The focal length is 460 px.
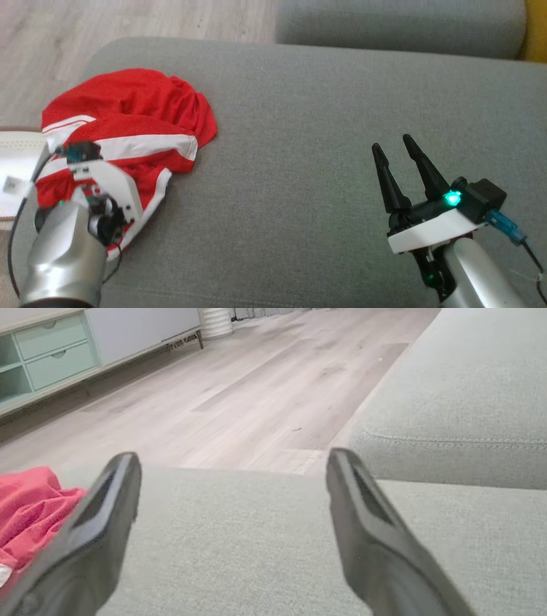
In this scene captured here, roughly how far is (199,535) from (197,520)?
0.095 feet

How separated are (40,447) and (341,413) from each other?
1262 mm

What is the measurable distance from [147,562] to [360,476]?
0.301 meters

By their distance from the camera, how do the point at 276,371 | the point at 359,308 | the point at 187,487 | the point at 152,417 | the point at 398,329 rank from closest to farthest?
the point at 187,487 → the point at 152,417 → the point at 276,371 → the point at 398,329 → the point at 359,308

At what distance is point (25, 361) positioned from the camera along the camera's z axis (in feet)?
6.711

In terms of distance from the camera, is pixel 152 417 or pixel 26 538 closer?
pixel 26 538

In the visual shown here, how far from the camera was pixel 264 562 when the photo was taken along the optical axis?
34.1 centimetres

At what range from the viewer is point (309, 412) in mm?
1707

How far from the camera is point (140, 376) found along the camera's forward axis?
2.815m

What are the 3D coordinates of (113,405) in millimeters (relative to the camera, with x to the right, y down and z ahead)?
(-831, -294, 2307)

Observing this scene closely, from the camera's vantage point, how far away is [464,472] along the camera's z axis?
0.576m

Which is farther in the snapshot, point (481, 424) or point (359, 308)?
point (359, 308)

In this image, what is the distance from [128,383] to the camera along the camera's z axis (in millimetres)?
2686

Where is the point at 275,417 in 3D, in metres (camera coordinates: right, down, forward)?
(0.007, -0.169, 1.730)

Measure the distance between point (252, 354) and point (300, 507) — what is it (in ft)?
8.188

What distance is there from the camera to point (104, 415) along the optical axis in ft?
7.121

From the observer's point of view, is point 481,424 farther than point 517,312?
No

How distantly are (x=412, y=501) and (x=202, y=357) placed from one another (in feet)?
8.957

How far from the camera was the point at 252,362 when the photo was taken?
2.611 meters

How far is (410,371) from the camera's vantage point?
78.2 centimetres

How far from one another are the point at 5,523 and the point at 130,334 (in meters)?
2.421

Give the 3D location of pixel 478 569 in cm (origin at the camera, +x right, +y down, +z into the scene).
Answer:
(12.5, 6.6, 30.2)

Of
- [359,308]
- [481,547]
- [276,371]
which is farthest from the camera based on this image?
[359,308]
